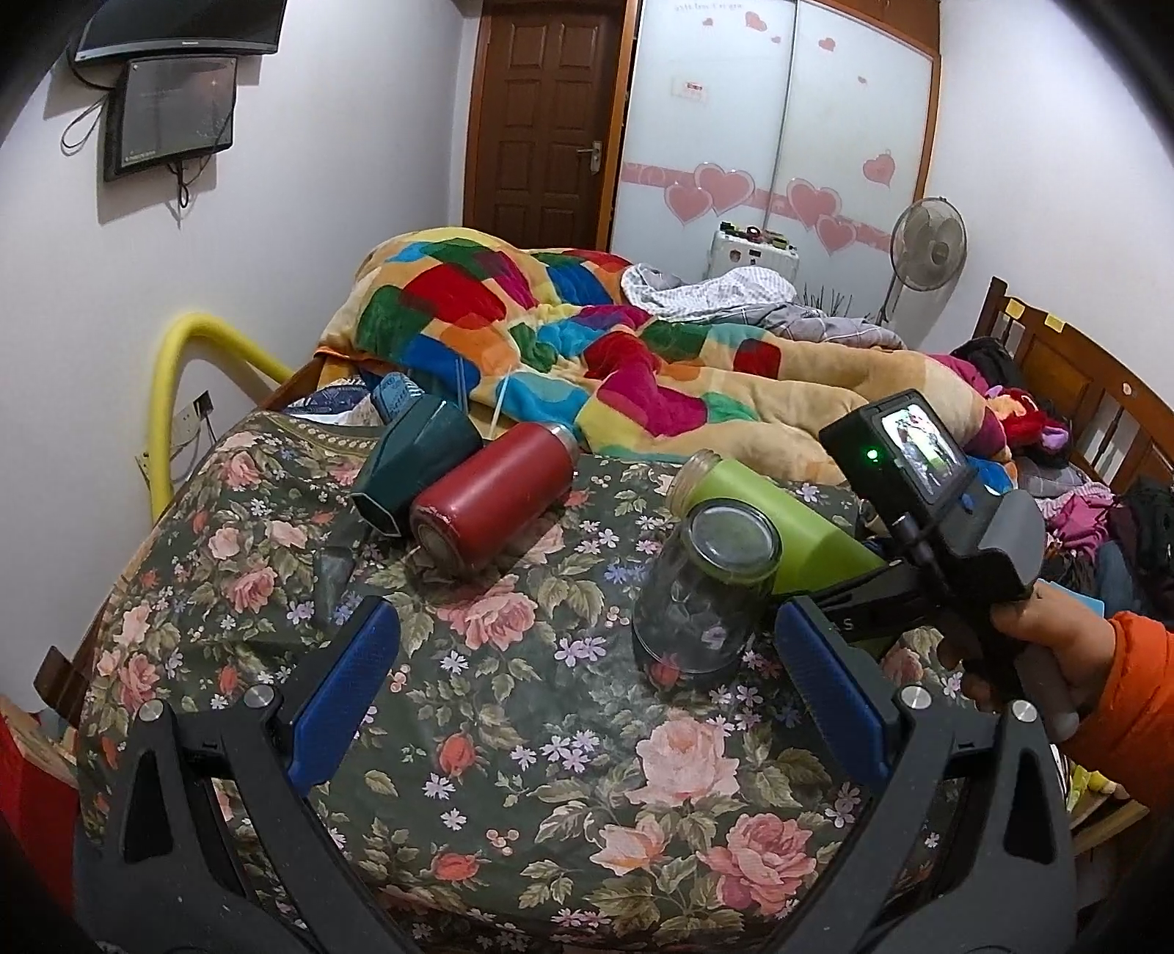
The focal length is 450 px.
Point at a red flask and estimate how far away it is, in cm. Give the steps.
Location: (492, 500)
Endpoints: (471, 456), (524, 528)
Size in pixels = √((524 - 471)² + (528 - 456)²) = 89 px
Physical size ≈ 5.6 cm
Depth = focal length × physical size / size in pixels = 450 × 5.6 / 89 = 28.3 cm
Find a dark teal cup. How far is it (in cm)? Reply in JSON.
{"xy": [412, 463], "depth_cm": 27.3}
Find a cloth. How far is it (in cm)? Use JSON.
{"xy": [514, 771], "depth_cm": 18.6}
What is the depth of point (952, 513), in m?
0.143
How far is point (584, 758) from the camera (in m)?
0.194
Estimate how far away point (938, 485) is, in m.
0.150
